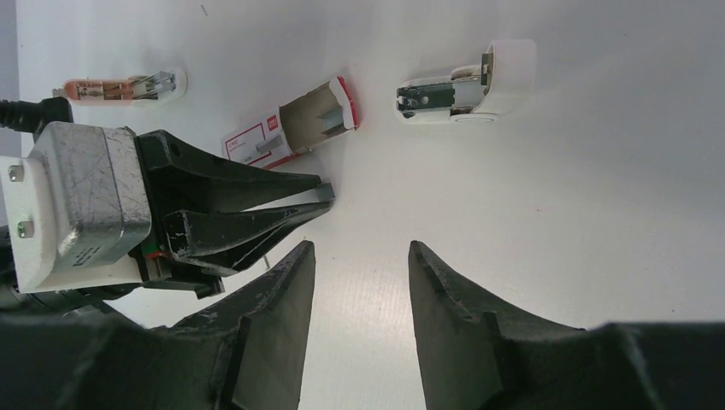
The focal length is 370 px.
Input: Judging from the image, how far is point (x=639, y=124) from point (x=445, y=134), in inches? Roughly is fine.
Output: Taking depth into account, point (x=639, y=124) and point (x=445, y=134) are 4 inches apart.
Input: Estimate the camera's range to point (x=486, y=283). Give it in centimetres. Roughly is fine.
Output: Point (x=486, y=283) is at a depth of 22 centimetres.
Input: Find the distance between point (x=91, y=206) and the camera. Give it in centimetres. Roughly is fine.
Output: Measured from the camera, point (x=91, y=206) is 11 centimetres away.
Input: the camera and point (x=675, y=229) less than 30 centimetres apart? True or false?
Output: True.
